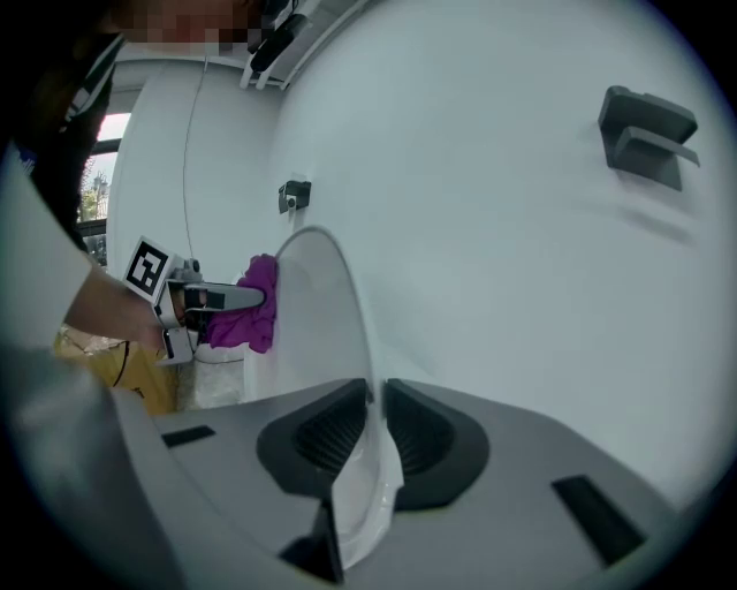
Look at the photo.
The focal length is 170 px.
1. delta depth the surface at (x=241, y=222) vs the surface at (x=476, y=148) (centimetres)? Tell me briefly.
103.9 cm.
2. Tell me the distance between the camera and the surface at (x=533, y=254). I need it in centimetres. Tell me briefly.
I'd estimate 22.5 cm.
3. how far away is the surface at (x=434, y=138) from the surface at (x=241, y=222)
I need it in centimetres. Tell me briefly.
Just about 168.9 cm.
4. How far from the camera would you say the surface at (x=518, y=213) is (centimetres)? Tell me briefly.
The camera is 23.1 cm from the surface at (x=518, y=213).
5. Looking at this photo, is the surface at (x=507, y=371) or the surface at (x=434, y=138) farther from where the picture was taken? Tell me briefly.
The surface at (x=434, y=138), I'd say.
6. Under 140 cm from the camera, the surface at (x=334, y=167)? Yes or no?
yes
